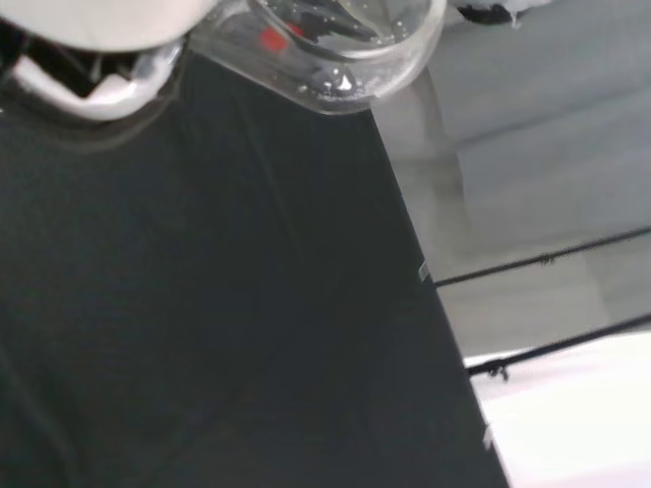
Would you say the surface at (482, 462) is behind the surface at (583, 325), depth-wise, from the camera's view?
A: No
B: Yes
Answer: A: No
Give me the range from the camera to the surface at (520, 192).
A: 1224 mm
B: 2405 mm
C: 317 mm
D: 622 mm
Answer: A: 1224 mm
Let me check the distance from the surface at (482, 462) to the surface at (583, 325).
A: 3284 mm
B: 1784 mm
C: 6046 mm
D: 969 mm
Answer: D: 969 mm
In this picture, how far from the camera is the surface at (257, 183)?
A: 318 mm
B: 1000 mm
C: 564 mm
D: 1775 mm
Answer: C: 564 mm
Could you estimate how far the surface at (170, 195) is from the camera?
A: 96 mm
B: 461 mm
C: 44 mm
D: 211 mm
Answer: B: 461 mm
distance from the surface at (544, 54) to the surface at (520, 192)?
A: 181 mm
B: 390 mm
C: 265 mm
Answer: C: 265 mm
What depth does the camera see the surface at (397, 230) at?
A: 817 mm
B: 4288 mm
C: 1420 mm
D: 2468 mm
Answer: A: 817 mm
